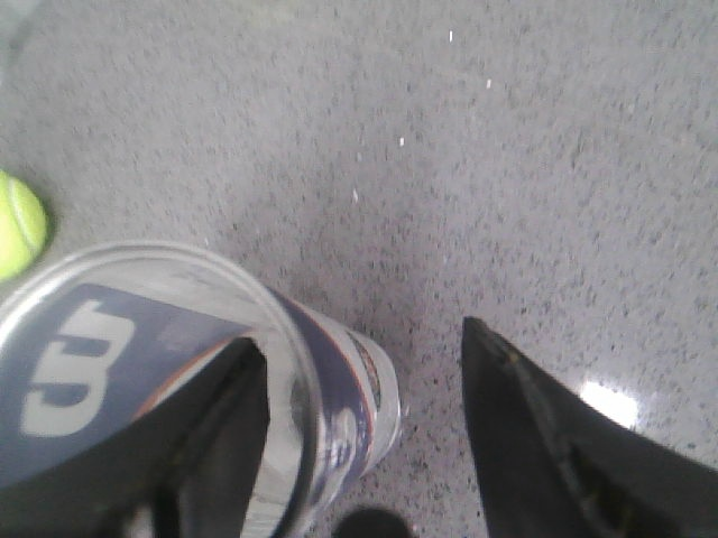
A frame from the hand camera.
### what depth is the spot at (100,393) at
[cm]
Roughly 14.8 cm

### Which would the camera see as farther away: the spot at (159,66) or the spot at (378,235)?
The spot at (159,66)

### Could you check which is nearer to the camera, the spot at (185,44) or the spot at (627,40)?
The spot at (627,40)

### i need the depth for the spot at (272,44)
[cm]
Roughly 36.9 cm

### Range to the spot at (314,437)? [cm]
Roughly 11.8 cm

